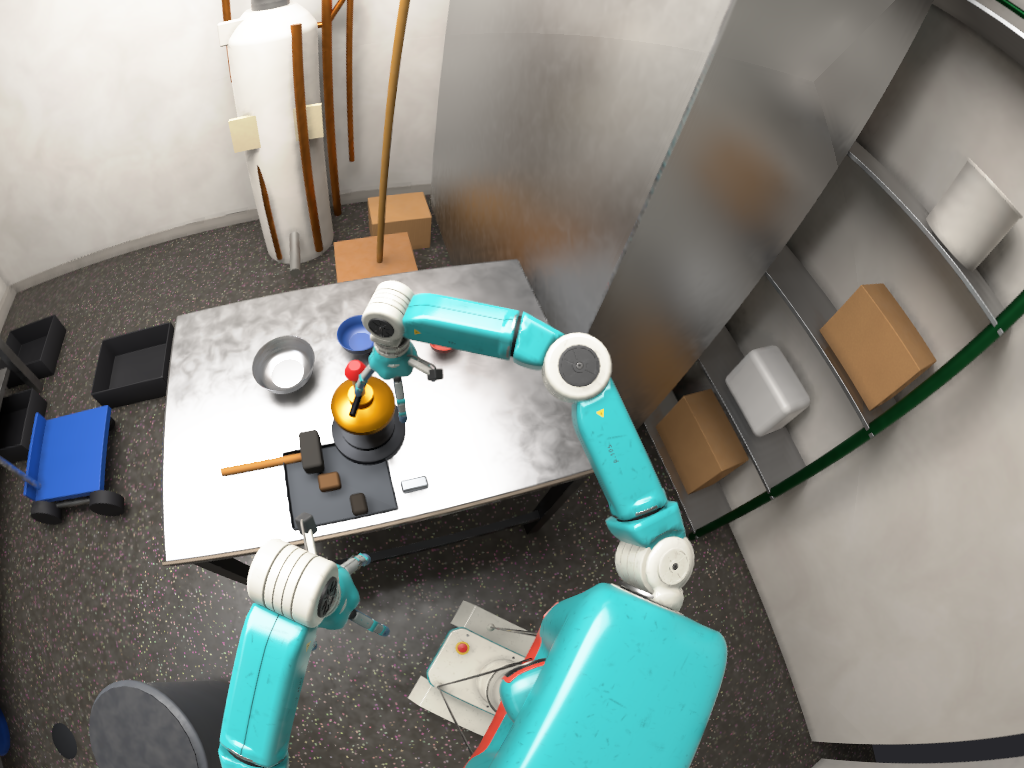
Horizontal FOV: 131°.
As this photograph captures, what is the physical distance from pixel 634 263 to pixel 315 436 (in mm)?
873

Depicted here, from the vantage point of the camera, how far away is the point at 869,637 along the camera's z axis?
1.164 m

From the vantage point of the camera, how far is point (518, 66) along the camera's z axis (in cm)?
123.5

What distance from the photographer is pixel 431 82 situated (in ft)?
7.308

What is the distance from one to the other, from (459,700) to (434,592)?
45.0cm

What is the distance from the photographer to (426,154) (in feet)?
8.752

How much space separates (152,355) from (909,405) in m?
3.197

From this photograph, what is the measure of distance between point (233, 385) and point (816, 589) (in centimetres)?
227.6

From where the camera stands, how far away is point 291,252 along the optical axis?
2167mm

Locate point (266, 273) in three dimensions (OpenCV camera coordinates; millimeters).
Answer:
(-1458, -656, 2324)

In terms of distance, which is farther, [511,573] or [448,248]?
[448,248]

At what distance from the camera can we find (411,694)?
1.305m

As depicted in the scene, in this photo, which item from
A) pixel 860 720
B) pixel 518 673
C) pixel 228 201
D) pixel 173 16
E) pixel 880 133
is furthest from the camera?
pixel 228 201

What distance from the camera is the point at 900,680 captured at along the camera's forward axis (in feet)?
3.216

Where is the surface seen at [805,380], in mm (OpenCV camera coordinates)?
(1121, -13, 1453)

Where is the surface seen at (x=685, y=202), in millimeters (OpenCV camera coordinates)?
(385, -403, 886)

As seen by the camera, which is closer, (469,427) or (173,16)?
(469,427)

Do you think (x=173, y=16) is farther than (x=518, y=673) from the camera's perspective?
Yes

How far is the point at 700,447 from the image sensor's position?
182.9cm

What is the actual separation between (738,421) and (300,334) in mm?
1549

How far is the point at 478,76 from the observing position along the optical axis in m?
1.583

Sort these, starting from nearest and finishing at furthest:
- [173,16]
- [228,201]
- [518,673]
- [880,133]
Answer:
1. [518,673]
2. [880,133]
3. [173,16]
4. [228,201]

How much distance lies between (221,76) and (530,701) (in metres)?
2.911
